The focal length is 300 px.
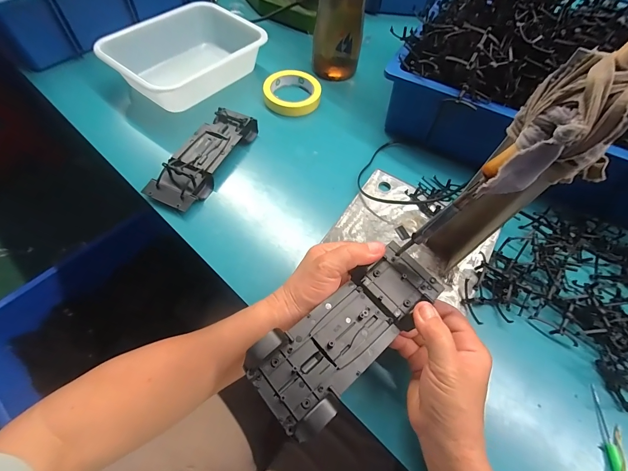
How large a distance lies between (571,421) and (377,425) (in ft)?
0.674

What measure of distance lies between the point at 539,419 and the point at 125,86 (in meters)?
0.758

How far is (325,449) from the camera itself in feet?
1.515

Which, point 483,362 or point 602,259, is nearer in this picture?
point 483,362

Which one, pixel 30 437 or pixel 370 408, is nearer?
pixel 30 437

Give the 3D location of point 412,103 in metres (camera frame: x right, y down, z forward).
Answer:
(0.148, -0.199, 0.458)

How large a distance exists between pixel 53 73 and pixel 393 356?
0.709 meters

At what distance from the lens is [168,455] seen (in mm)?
395

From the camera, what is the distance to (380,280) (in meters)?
0.304

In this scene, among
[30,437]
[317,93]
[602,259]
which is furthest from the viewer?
[317,93]

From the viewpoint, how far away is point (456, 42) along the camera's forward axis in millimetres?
400

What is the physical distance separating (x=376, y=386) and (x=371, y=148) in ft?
1.163

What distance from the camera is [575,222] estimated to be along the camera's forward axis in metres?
0.446

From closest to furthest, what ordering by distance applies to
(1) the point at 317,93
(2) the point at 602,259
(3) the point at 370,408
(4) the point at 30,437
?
(4) the point at 30,437 < (3) the point at 370,408 < (2) the point at 602,259 < (1) the point at 317,93

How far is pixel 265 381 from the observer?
24.7cm

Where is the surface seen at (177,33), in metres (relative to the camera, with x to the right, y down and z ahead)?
(-0.253, -0.375, 0.564)

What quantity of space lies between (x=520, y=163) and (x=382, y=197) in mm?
237

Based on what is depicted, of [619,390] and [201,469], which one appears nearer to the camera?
[619,390]

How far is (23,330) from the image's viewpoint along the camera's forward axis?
0.765 meters

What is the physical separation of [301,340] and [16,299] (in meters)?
0.856

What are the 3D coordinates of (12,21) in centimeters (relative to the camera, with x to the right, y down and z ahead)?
(-44.8, -31.8, 45.1)

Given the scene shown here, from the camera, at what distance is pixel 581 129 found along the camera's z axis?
0.184 meters

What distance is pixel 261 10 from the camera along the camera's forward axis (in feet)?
2.265
